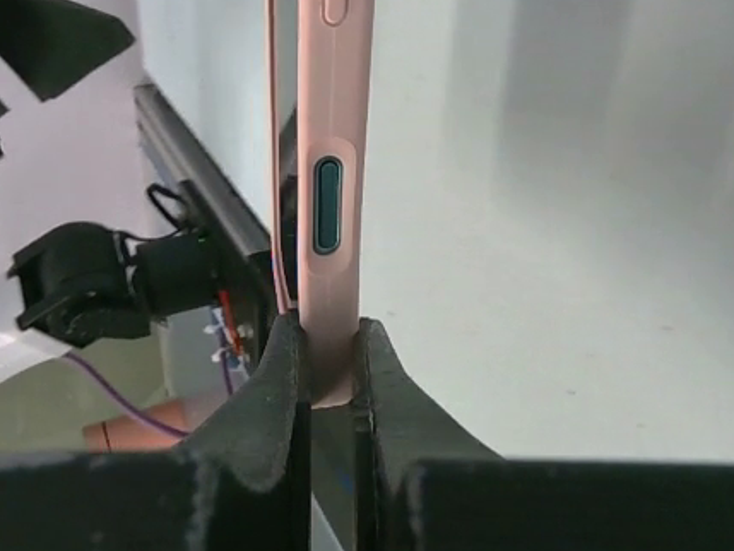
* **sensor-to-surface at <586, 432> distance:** 0.22m
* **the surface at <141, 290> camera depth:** 0.50m
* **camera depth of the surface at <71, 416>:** 0.94m
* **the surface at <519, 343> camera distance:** 0.24m
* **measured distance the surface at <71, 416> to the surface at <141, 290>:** 0.54m
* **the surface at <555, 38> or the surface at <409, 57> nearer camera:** the surface at <555, 38>
